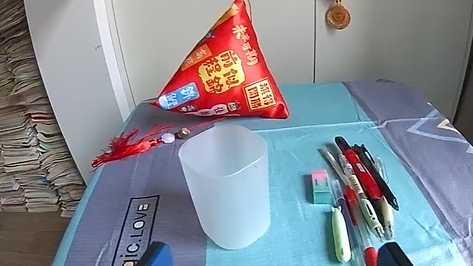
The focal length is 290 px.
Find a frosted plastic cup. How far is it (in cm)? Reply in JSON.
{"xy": [236, 203], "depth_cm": 23.4}
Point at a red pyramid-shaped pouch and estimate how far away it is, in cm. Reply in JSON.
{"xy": [225, 77], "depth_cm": 39.7}
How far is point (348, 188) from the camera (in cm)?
32.3
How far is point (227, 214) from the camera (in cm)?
23.9
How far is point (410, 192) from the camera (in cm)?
32.2
